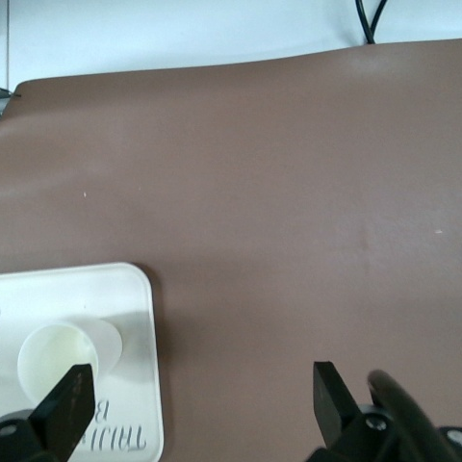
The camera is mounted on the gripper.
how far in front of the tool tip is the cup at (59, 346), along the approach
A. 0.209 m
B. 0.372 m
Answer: A
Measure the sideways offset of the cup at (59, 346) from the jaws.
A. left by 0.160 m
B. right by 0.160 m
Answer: A
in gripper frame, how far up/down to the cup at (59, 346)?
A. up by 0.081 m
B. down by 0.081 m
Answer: B
